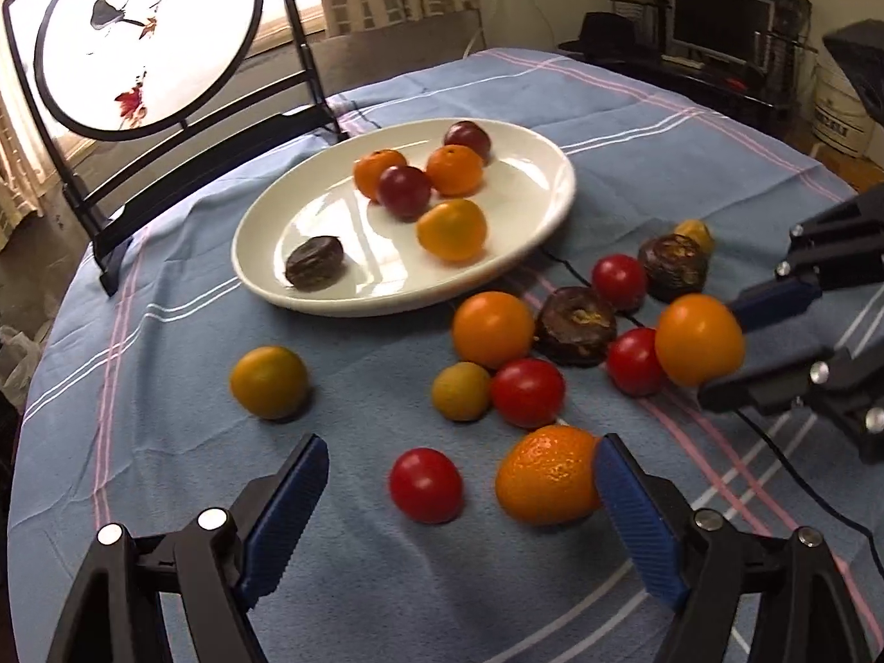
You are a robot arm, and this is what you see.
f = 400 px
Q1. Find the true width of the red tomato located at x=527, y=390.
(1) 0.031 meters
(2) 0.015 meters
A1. 1

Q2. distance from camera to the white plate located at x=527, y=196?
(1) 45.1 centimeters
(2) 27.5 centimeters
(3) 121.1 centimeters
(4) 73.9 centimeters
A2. 2

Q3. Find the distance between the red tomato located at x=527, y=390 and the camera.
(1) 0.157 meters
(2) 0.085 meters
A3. 1

